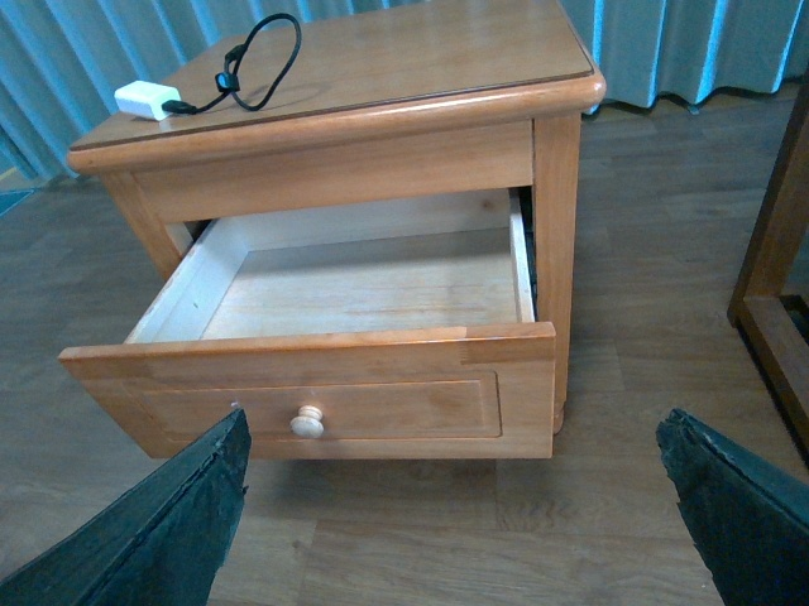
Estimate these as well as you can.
Estimate the straight-line distance from the gripper tips to the round wooden knob. Measure in centimetres. Tell me briefly.
About 29.6 cm from the round wooden knob.
